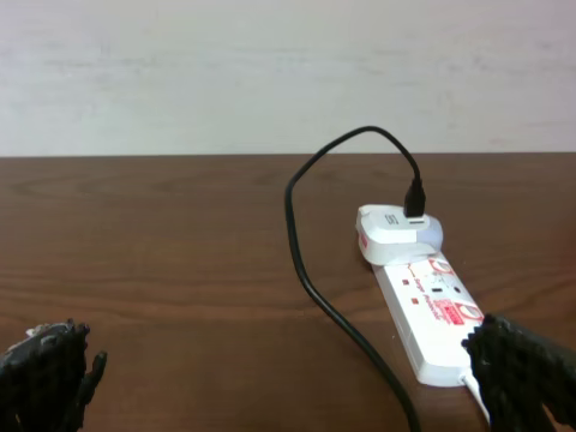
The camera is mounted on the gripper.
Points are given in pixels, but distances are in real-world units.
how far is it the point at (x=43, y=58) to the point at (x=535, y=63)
about 69.3 cm
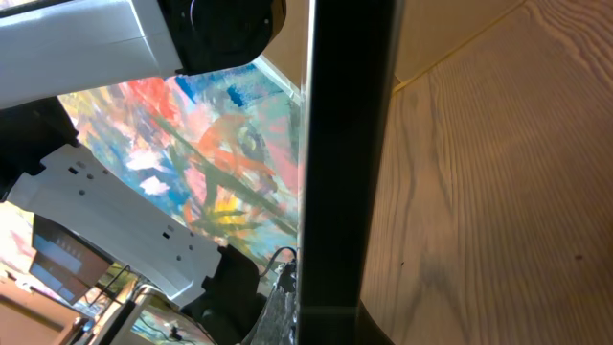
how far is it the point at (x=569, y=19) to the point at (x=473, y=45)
about 16.9 cm
